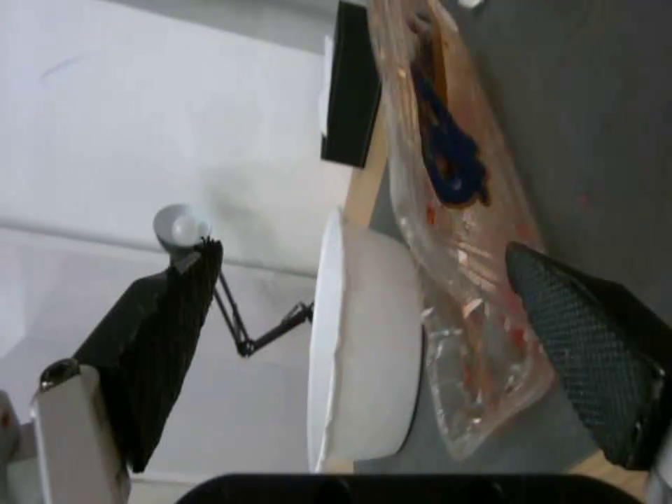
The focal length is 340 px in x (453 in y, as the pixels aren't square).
### From where the camera stands, is pixel x=604, y=33 or the bowl at x=367, y=349 closer?
Pixel x=604, y=33.

### How far is pixel x=619, y=457 from where the picture was taken? Use inches.
2.9 inches.

### what is distance of pixel x=429, y=412 to the camera
Use inches.
13.1 inches.

### What depth would a depth sensor at the camera report for pixel x=93, y=439? Use inches.
2.5 inches.

### Looking from the camera, how much further away is pixel x=304, y=22 than pixel x=316, y=377? Use inches.
12.7 inches.

### distance from camera to pixel x=339, y=390? Use inches.
11.9 inches.

### Can you measure the bowl at x=367, y=349 to pixel x=304, y=22? Use inches.
27.4 inches.

